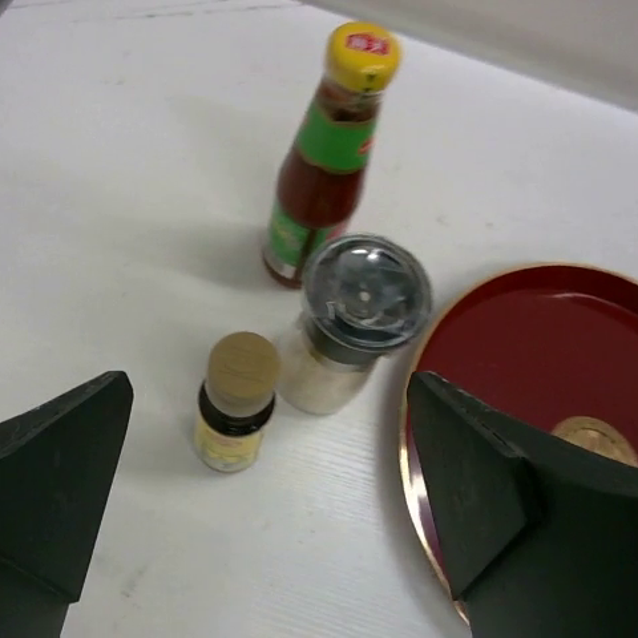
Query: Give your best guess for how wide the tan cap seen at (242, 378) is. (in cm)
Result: 2.7
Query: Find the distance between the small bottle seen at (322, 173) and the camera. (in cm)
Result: 27.6
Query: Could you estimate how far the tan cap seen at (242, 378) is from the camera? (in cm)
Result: 20.3
